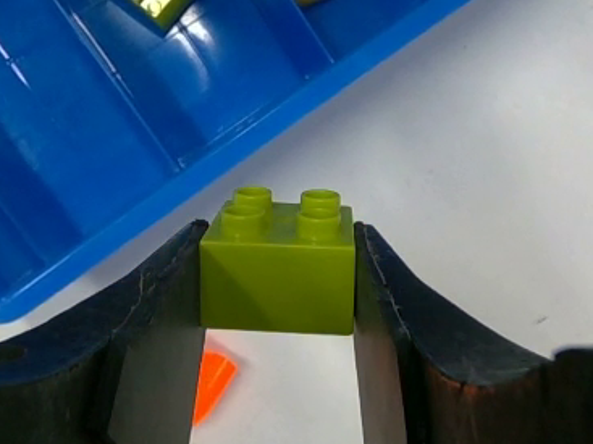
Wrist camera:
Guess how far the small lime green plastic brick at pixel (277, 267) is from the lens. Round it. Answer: Approx. 13 centimetres
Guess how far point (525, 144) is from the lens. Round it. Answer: Approx. 36 centimetres
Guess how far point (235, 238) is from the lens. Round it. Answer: Approx. 13 centimetres
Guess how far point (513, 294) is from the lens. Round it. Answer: Approx. 37 centimetres
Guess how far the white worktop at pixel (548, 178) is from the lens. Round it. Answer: Approx. 37 centimetres
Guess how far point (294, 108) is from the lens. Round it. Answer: Approx. 25 centimetres
